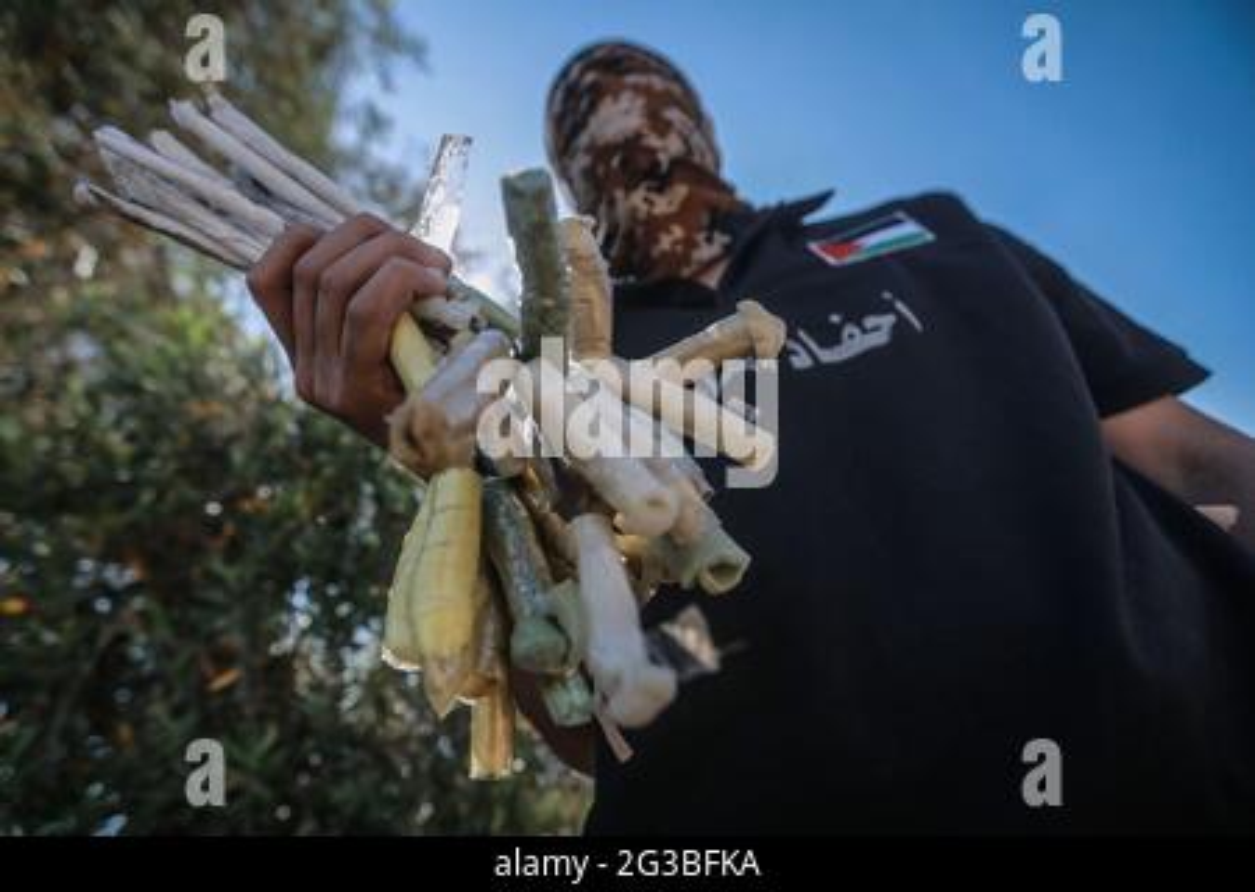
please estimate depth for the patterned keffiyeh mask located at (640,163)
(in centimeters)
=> 144.8
